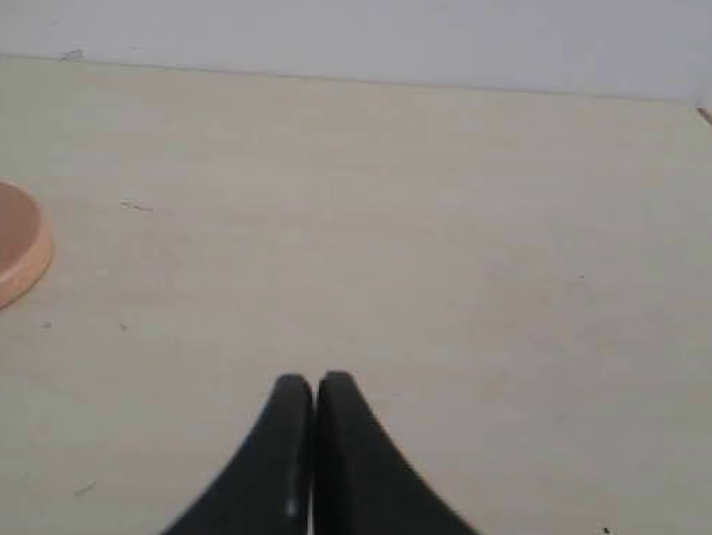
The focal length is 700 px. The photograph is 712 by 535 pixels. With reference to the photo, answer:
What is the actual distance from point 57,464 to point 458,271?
25.0cm

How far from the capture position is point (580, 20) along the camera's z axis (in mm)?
633

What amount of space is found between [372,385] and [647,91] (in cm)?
47.9

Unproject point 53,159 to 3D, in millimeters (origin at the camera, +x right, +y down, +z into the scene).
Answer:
(-222, -79, 503)

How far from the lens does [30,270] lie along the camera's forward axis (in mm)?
385

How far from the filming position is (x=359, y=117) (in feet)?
1.992

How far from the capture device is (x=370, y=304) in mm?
404

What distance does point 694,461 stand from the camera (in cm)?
33.7

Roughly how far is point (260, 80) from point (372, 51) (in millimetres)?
109

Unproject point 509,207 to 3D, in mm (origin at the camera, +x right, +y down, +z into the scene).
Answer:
(110, -43, 505)

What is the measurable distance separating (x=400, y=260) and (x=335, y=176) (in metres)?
0.109

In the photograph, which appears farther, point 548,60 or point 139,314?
point 548,60

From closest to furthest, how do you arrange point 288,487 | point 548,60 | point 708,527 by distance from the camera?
point 288,487
point 708,527
point 548,60

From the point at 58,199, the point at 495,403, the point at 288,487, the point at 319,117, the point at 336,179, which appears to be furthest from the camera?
the point at 319,117

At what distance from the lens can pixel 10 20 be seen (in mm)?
630

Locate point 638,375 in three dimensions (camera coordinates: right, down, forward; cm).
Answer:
(14.8, 5.6, 38.0)

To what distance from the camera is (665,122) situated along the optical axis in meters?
0.651

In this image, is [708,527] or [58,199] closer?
[708,527]

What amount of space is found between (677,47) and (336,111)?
318 millimetres

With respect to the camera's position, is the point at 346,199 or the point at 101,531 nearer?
the point at 101,531

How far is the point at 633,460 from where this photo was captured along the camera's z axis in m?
0.334

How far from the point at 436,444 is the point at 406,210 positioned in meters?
0.202

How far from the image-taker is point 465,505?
1.000 feet
